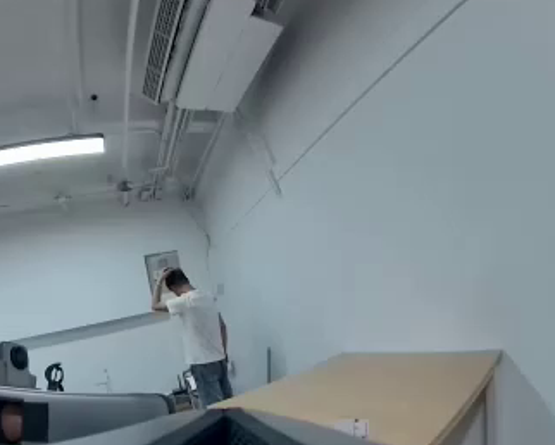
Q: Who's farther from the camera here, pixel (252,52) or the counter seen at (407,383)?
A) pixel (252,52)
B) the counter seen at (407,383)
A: A
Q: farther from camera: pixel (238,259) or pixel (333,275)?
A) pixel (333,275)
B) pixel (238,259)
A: B
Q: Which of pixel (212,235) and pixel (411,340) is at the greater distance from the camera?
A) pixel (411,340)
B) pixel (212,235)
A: B
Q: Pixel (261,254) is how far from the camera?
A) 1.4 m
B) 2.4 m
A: B
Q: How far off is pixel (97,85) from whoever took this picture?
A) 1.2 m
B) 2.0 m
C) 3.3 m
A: B
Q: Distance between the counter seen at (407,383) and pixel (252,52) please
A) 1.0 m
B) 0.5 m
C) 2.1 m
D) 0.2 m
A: C
